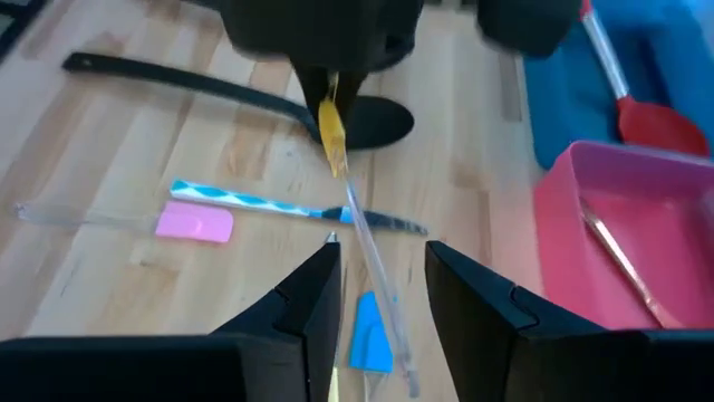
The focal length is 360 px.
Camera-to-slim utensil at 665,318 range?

31.7 cm.

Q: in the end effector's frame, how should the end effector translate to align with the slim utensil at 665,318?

26.3 cm right, then 15.5 cm down.

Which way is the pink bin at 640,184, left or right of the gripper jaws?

Right.

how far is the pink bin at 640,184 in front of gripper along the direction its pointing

24.5 cm.

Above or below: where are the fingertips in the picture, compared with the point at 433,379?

Above.

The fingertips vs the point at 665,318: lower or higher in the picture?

Higher.

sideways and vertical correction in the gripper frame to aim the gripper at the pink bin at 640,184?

27.4 cm right, then 5.7 cm down.

